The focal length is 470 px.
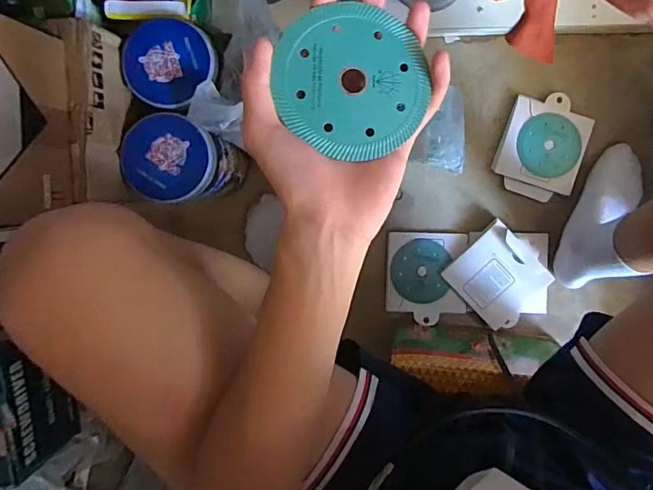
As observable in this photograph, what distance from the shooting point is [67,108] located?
23.05 inches

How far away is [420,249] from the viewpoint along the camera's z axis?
0.758m

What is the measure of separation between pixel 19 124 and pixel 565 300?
30.11 inches

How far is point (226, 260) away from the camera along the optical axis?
476mm

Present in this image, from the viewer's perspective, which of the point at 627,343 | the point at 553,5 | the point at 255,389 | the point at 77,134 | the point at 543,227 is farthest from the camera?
the point at 543,227

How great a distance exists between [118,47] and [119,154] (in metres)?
0.138

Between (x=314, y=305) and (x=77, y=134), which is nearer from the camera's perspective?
(x=314, y=305)

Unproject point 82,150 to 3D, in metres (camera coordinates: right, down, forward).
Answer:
(-0.275, -0.116, 0.599)

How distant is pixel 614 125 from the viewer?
693 mm

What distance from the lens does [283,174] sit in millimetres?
286

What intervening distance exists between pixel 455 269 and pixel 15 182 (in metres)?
0.573

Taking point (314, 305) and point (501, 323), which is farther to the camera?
point (501, 323)

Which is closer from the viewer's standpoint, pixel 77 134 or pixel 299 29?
pixel 299 29

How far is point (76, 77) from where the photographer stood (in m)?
0.589

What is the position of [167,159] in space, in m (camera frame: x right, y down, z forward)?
(-0.198, -0.116, 0.645)

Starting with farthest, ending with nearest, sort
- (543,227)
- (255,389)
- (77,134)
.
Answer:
(543,227) > (77,134) > (255,389)

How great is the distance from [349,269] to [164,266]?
139mm

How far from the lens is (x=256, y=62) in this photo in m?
0.289

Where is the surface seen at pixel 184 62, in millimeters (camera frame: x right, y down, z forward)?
(-177, -238, 621)

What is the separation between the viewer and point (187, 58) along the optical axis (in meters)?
0.619

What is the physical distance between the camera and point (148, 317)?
0.349m

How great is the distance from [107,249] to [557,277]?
62.6 centimetres

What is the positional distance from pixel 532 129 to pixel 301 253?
0.549 metres
